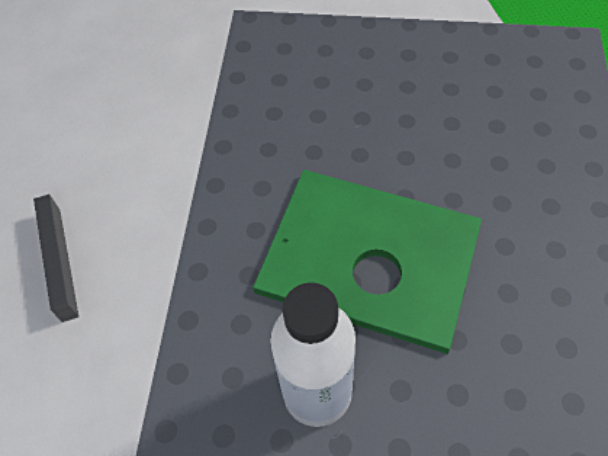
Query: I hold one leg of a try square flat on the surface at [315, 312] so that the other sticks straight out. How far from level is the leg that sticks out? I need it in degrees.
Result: 90°
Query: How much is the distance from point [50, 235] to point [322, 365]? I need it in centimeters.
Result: 27 cm
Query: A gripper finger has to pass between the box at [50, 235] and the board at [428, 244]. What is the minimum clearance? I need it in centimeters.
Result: 14 cm
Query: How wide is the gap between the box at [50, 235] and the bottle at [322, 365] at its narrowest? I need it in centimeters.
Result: 17 cm
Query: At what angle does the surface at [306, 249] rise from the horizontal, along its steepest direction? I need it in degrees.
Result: 0°
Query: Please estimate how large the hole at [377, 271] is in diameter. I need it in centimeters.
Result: 4 cm
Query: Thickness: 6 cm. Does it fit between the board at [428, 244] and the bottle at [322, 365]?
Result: nope
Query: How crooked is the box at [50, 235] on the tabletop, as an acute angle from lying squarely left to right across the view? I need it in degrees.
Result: 71°
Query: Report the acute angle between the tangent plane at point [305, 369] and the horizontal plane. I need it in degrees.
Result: 69°
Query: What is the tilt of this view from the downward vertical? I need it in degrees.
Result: 29°
